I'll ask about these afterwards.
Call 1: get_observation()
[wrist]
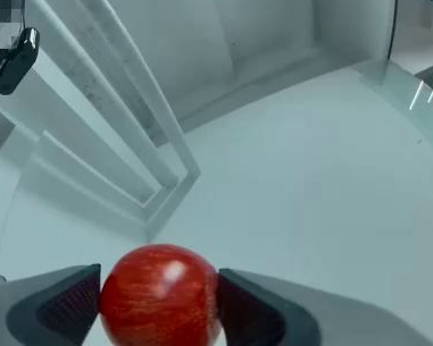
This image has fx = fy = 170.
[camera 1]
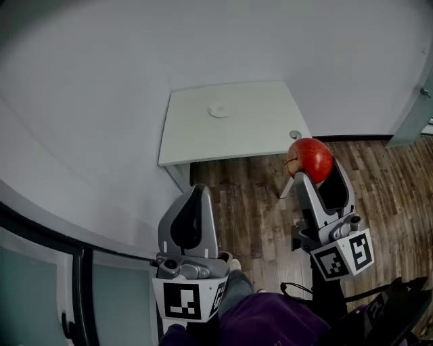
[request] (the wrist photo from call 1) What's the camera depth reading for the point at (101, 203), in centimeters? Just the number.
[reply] 78.0
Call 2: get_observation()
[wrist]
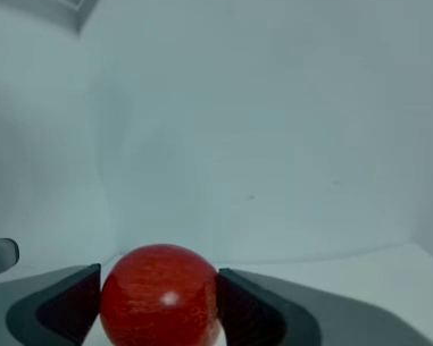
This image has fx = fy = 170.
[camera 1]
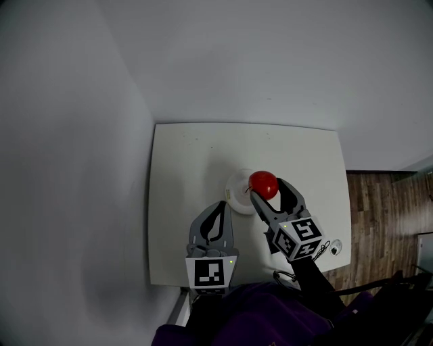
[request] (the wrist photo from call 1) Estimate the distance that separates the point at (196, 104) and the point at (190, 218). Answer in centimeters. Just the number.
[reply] 151.0
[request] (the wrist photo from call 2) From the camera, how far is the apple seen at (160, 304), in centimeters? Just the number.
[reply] 5.9
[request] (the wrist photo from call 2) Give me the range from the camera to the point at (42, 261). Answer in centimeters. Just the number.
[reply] 23.0
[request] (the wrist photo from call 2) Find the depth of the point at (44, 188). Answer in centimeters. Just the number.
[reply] 27.5
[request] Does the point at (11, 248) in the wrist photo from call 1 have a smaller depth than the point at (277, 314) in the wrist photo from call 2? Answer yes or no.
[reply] no
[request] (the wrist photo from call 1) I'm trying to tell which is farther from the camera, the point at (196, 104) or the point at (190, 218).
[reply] point at (196, 104)
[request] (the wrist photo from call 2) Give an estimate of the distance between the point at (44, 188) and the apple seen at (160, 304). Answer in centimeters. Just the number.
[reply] 44.0
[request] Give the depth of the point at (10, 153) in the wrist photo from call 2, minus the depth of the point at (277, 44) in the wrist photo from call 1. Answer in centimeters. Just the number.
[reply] -200.1
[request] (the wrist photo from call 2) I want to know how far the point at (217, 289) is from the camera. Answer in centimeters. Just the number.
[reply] 8.1
